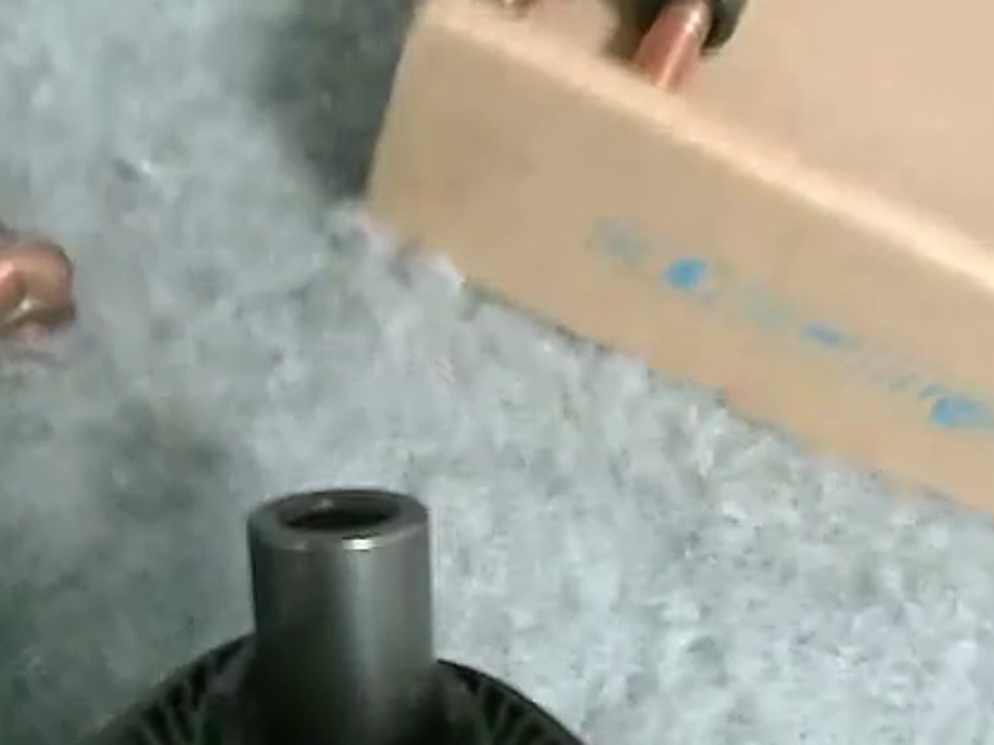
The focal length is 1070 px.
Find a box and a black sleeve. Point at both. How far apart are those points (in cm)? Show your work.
Box: at (763, 285), depth ≈ 14.6 cm
Black sleeve: at (338, 581), depth ≈ 10.8 cm
Gap in the image plane ≈ 6.6 cm
Depth gap = 14.6 − 10.8 = 3.8 cm
Distance = √(gap in the image plane² + depth gap²) = √(6.6² + 3.8²) = 7.6 cm
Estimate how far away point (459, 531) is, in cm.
16.1
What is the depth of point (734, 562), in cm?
16.8
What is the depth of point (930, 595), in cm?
17.3
